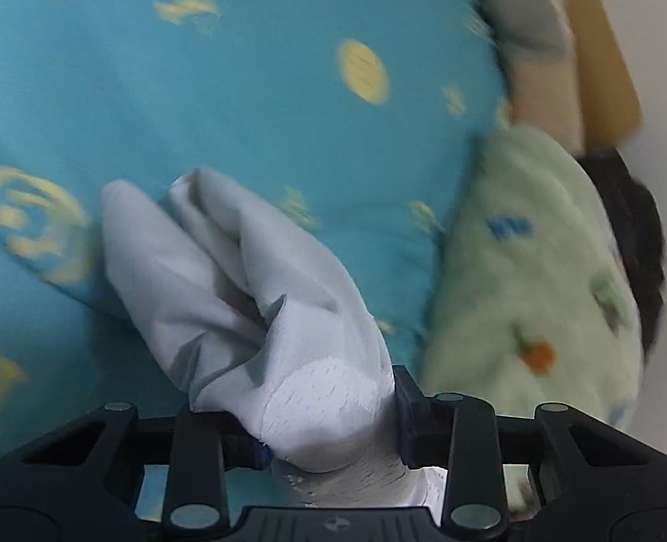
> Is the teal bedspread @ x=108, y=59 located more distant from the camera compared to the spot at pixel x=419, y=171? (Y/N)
N.
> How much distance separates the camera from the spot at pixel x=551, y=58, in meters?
0.713 meters from the camera.
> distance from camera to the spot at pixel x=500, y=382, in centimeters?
Depth: 46.3 centimeters.
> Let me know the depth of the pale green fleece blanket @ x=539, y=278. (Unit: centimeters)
Roughly 48.7 centimeters.
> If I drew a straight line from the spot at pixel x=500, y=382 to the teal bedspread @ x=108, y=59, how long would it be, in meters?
I'd say 0.452 meters.
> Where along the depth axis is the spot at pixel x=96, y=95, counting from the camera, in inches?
Roughly 10.4 inches from the viewpoint.
